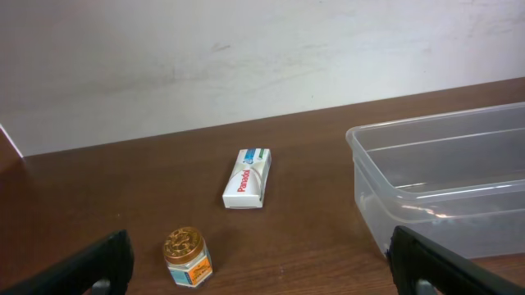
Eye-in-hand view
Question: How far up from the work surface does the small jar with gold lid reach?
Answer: 53mm.

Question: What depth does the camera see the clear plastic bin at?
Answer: 354mm.

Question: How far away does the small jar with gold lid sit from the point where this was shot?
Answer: 249mm.

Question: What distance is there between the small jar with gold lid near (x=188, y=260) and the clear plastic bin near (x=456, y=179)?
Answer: 351mm.

